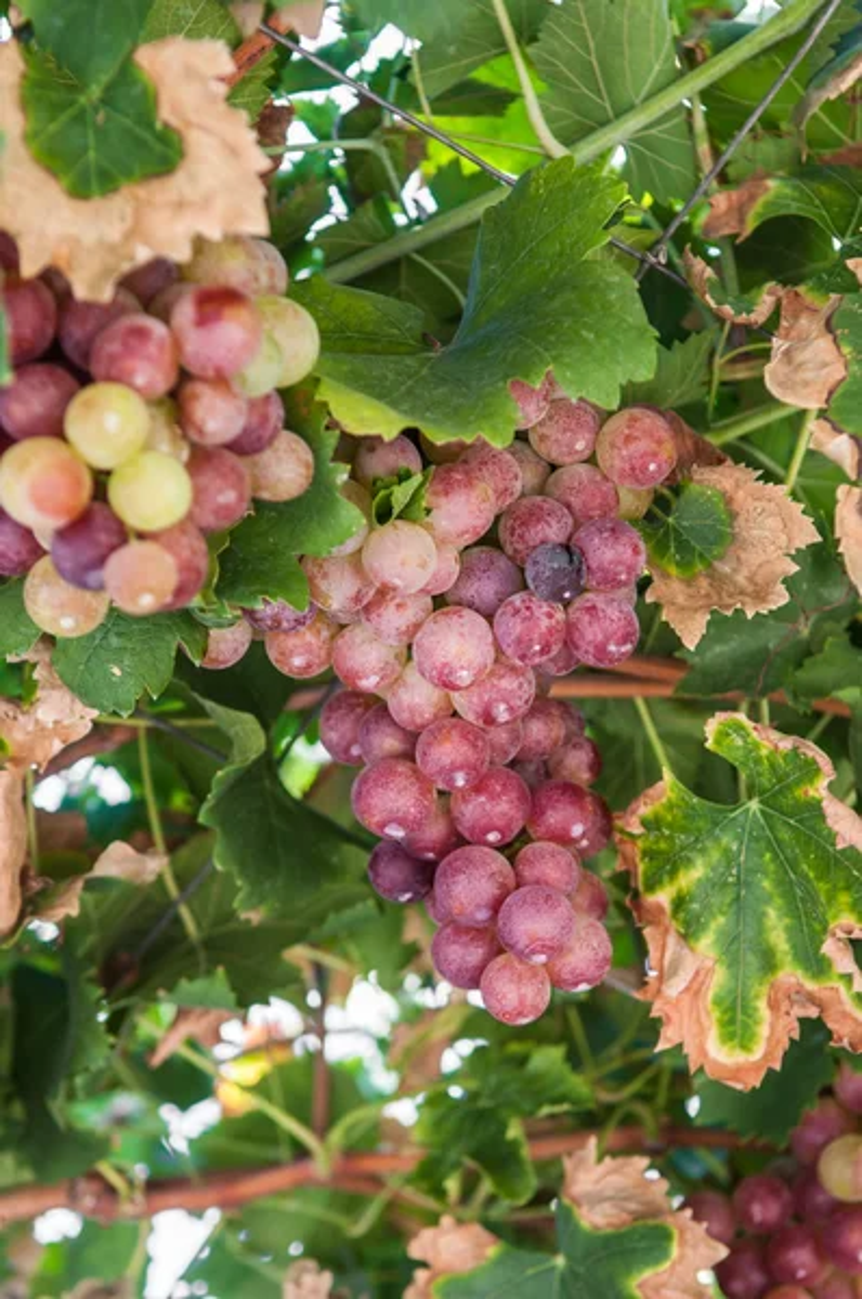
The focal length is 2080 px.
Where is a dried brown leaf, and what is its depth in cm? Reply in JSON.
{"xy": [741, 559], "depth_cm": 53.0}
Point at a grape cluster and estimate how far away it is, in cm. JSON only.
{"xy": [481, 680], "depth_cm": 50.4}
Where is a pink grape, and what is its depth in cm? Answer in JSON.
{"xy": [215, 332], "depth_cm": 41.6}
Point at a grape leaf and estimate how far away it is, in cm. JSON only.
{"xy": [492, 323], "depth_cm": 50.0}
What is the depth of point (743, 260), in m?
0.614
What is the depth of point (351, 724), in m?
0.542
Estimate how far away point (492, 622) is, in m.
0.504
